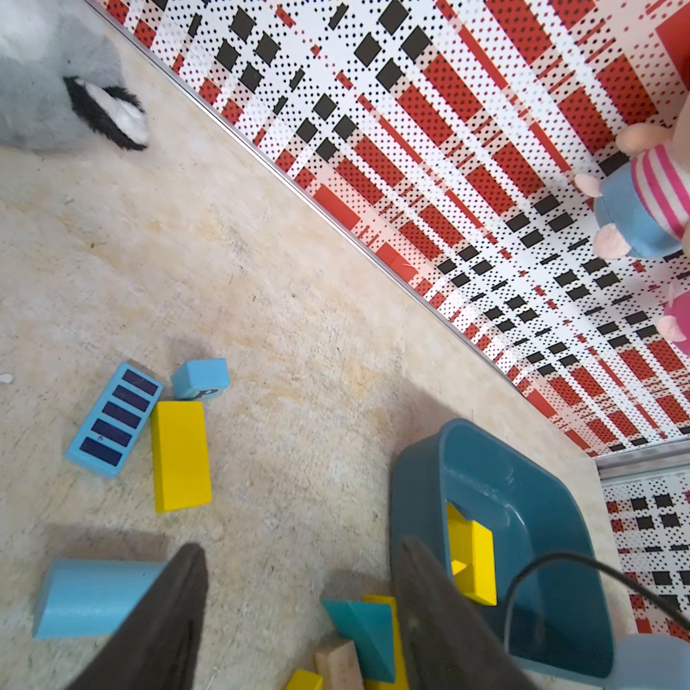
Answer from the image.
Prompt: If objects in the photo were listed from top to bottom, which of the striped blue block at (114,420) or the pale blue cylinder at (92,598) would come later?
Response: the pale blue cylinder

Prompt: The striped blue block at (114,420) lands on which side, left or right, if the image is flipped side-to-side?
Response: right

